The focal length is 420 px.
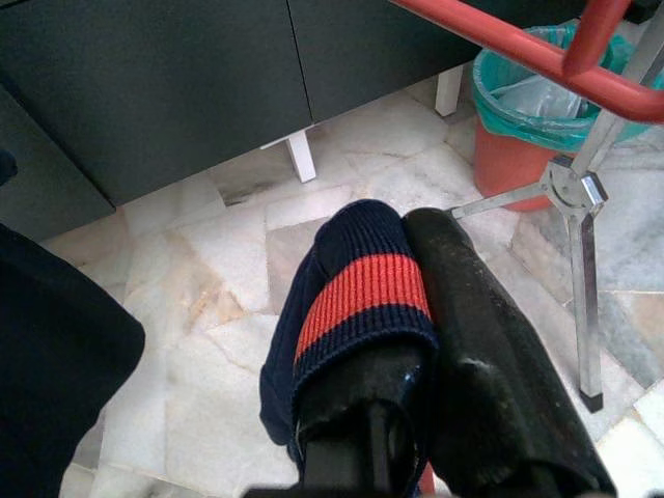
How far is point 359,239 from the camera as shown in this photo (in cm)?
7.2

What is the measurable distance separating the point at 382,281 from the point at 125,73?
22.78 inches

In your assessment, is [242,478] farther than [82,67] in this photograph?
Yes

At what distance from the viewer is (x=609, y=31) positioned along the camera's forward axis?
189 mm

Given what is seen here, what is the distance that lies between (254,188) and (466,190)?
1.497ft

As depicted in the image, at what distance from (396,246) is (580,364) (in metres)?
0.657

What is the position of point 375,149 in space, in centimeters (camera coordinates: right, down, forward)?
(9.2, -21.2, 95.6)

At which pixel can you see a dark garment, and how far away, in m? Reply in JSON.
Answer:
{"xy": [352, 289], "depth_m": 0.063}

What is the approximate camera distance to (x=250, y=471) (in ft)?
2.089

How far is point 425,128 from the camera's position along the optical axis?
97.1 centimetres

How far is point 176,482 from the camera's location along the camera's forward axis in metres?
0.644

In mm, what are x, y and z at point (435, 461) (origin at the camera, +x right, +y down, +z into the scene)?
(15, 33, 63)

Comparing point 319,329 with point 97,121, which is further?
point 97,121

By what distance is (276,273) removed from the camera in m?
0.822

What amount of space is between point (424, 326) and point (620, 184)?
0.954m

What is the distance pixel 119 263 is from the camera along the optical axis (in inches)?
34.85

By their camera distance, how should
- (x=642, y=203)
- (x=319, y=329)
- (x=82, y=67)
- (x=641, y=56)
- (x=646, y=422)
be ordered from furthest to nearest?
(x=642, y=203)
(x=646, y=422)
(x=82, y=67)
(x=641, y=56)
(x=319, y=329)

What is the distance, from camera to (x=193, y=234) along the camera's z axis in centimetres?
89.9
